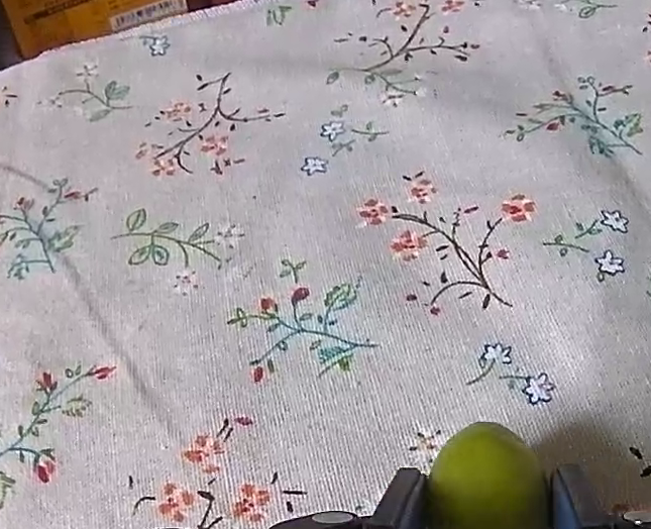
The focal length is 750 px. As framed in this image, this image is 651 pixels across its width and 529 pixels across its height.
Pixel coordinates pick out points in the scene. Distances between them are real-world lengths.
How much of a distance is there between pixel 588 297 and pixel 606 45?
0.131 m

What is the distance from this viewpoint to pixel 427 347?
0.673 ft

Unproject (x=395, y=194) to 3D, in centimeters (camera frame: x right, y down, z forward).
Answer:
(2.3, -2.3, 24.6)

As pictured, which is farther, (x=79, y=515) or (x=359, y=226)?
(x=359, y=226)

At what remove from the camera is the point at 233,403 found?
0.663ft

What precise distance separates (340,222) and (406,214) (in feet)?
0.069

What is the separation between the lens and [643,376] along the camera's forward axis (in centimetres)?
18.6

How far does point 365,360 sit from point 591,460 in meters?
0.067

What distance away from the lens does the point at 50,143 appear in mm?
288

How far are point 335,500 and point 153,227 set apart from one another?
116mm

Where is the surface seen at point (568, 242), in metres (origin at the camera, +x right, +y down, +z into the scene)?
(0.073, -0.007, 0.219)

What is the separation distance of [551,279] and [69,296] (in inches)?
5.95

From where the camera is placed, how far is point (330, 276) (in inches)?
8.87

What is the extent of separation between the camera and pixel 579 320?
201mm

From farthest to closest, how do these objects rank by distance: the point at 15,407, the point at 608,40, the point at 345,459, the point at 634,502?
the point at 608,40
the point at 15,407
the point at 345,459
the point at 634,502

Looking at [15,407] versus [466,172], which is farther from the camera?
[466,172]

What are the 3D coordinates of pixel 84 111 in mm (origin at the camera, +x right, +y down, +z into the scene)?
(-102, -62, 297)

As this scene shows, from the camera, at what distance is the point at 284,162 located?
26.3 centimetres

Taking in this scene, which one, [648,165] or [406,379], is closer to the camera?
[406,379]

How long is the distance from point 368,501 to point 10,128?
0.218m

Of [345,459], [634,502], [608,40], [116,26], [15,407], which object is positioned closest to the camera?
[634,502]

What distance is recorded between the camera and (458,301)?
0.701 feet

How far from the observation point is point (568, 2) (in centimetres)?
29.4
